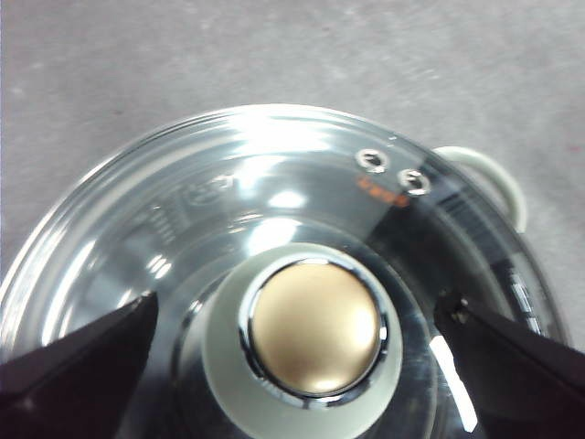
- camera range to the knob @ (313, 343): 12.7 centimetres
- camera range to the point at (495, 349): 10.2 centimetres
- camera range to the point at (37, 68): 38.6 centimetres
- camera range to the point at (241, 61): 41.4 centimetres
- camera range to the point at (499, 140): 41.2 centimetres
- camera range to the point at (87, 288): 19.2 centimetres
